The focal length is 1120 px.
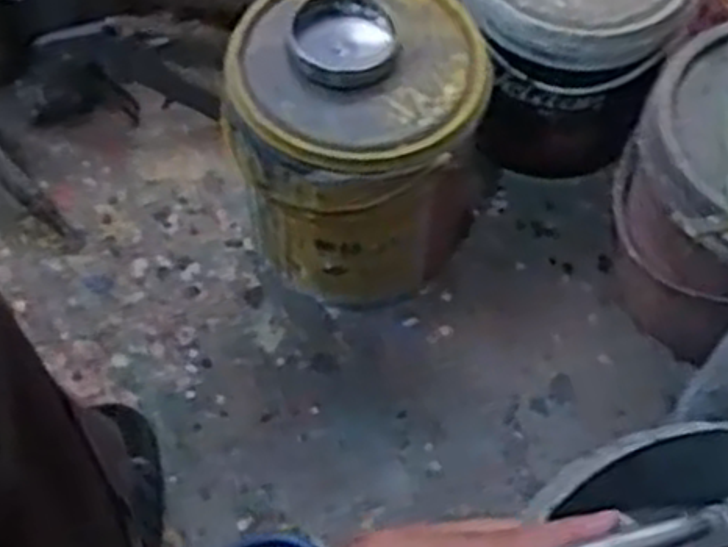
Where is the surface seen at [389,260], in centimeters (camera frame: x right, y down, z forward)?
(2.0, -1.0, 85.6)

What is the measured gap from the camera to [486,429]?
878mm

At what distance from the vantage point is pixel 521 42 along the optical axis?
83.4 centimetres

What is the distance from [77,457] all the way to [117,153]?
0.406m

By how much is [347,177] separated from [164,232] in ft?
0.869

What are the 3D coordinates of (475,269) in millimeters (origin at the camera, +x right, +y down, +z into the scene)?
(93, -4, 935)

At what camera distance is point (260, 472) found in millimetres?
865

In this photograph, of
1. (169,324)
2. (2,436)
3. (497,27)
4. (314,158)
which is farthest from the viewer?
(169,324)

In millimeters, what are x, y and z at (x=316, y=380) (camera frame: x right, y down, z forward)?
(-38, 84, 890)

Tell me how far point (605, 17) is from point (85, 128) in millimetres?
469

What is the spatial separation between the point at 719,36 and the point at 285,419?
16.87 inches

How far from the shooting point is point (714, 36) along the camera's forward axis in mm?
794

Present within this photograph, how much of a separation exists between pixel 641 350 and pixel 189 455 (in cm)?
36.2

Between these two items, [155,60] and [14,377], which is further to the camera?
[155,60]

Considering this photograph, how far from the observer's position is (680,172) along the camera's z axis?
74.5 cm

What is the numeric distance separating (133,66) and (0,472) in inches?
18.97

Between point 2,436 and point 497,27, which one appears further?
point 497,27

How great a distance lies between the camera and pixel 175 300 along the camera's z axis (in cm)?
92.8

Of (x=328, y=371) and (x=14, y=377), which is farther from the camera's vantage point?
(x=328, y=371)

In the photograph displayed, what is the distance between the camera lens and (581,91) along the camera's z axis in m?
0.865

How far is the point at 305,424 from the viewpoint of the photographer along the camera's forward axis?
0.875 meters

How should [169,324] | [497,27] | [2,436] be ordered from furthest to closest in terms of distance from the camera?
[169,324]
[497,27]
[2,436]

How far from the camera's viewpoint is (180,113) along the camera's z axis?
1.005 meters
